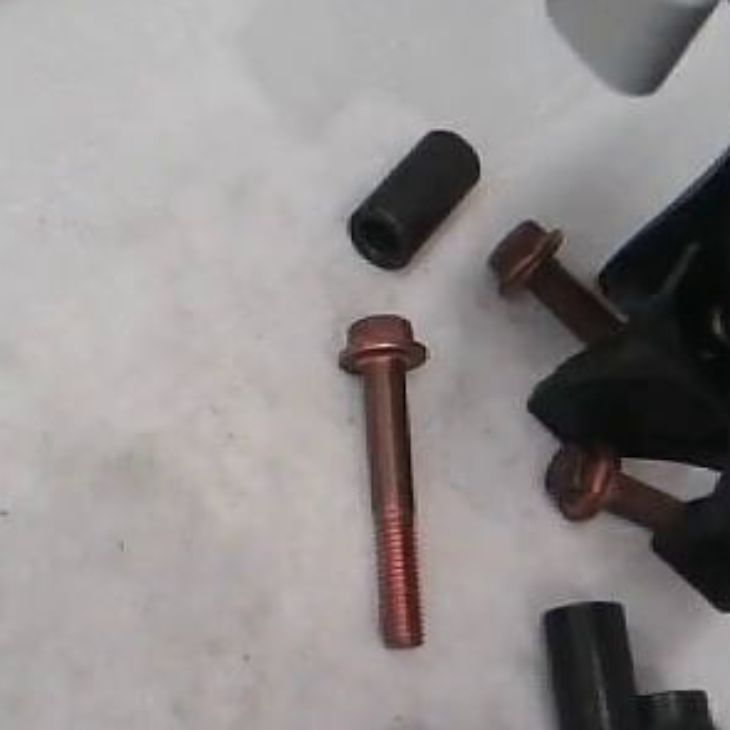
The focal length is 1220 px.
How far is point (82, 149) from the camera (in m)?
0.278
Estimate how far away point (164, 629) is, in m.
0.250
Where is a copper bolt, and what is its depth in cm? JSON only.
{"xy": [382, 352], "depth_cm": 27.5}
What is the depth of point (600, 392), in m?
0.271
